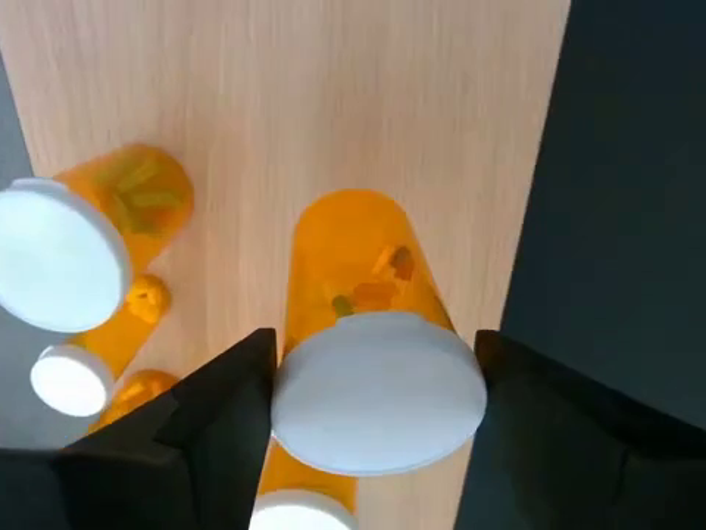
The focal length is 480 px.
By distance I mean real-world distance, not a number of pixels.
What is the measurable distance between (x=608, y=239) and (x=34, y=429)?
1860 millimetres

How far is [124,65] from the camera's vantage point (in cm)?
16.5

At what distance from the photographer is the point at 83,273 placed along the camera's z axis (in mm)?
129

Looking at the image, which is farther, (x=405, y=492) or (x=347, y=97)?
(x=405, y=492)

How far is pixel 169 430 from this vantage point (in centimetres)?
6.1

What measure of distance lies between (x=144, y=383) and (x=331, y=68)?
0.550 ft

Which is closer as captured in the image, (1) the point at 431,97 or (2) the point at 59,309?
(2) the point at 59,309

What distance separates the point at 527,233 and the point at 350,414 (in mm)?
169

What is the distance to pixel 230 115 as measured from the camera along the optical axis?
17.1 centimetres

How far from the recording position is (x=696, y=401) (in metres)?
0.266

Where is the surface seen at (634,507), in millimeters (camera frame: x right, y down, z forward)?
(35, 30, 59)

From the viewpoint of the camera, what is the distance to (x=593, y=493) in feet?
0.220

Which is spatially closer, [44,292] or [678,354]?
[44,292]

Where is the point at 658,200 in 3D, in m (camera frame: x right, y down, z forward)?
(0.138, -0.029, 0.219)

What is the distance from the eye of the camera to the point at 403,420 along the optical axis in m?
0.091

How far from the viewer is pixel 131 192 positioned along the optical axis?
150mm

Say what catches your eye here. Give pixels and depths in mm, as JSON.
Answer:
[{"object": "white cap", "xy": [380, 395], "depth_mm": 88}]

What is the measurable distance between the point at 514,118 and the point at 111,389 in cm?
16.6
